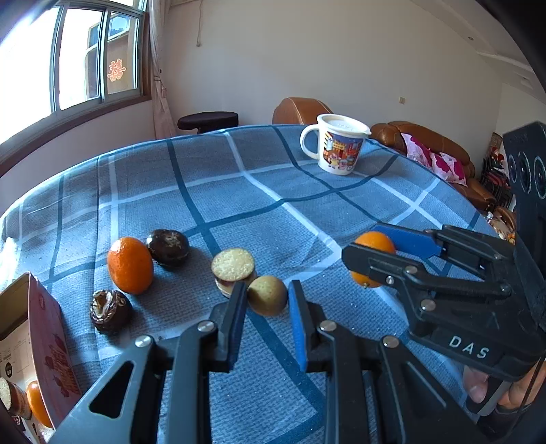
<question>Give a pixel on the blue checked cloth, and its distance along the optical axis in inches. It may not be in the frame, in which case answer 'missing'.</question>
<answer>column 239, row 191, 11.3 inches</answer>
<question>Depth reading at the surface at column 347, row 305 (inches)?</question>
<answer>6.2</answer>
